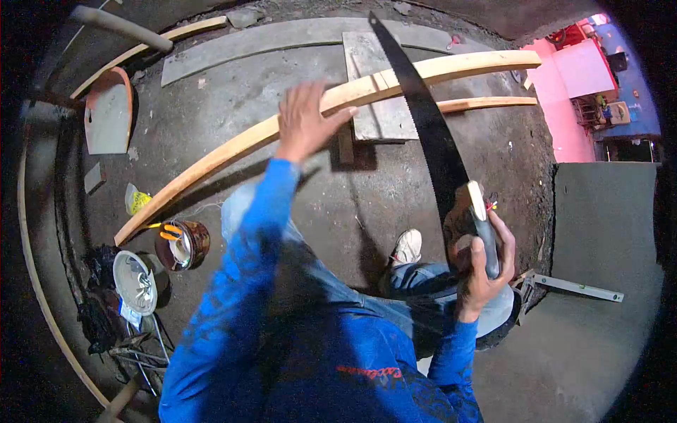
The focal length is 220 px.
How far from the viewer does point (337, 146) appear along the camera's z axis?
0.693 meters

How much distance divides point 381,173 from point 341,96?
391 mm

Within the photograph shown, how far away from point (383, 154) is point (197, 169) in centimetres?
59.4

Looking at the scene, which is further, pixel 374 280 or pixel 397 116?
pixel 374 280

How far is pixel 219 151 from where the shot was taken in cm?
44.5

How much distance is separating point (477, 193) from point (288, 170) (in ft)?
0.900

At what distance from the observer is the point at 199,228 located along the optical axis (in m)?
0.610

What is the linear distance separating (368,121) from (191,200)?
1.975 feet

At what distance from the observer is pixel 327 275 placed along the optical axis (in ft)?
1.591

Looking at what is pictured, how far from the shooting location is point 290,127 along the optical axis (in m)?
0.333

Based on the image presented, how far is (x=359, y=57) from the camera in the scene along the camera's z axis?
418 mm

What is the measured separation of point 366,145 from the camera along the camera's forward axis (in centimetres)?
70.9

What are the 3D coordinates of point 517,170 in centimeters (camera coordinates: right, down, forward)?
(94.0, -22.3, 83.5)

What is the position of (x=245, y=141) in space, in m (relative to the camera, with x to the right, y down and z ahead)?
(-0.206, -0.161, 0.437)

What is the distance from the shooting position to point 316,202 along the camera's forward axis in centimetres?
73.1

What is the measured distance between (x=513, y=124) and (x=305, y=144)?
1.190 m

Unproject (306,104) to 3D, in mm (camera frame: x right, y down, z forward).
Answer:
(-51, -178, 322)

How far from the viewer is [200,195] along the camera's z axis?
1.999ft

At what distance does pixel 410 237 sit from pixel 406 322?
0.374 m
